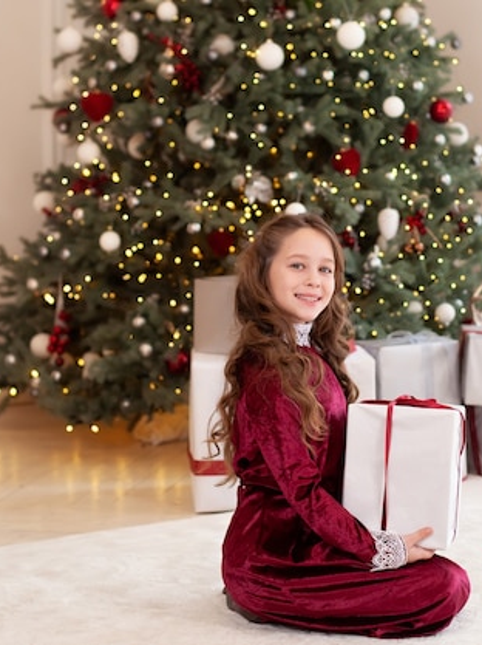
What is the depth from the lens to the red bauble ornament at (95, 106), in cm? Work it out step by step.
Edge pixels: (80, 105), (114, 105)
Real size across the view ≈ 12.1 cm
Size in the image = 114 - 80 = 34 px
Focal length ≈ 1320 px
Distance = focal length * real size / size in the image = 1320 * 12.1 / 34 = 469.8 cm
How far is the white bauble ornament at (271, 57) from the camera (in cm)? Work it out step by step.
Edge pixels: (269, 38), (269, 71)
Real size across the view ≈ 11.1 cm
Size in the image = 71 - 38 = 33 px
Distance = focal length * real size / size in the image = 1320 * 11.1 / 33 = 444.0 cm
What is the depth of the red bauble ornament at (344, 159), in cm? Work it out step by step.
Edge pixels: (332, 161), (361, 161)
Real size across the view ≈ 10.1 cm
Size in the image = 361 - 332 = 29 px
Distance = focal length * real size / size in the image = 1320 * 10.1 / 29 = 459.7 cm
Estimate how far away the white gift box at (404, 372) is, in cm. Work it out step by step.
Edge pixels: (359, 344), (459, 344)
Real size across the view ≈ 32.3 cm
Size in the image = 459 - 359 = 100 px
Distance = focal length * real size / size in the image = 1320 * 32.3 / 100 = 426.4 cm
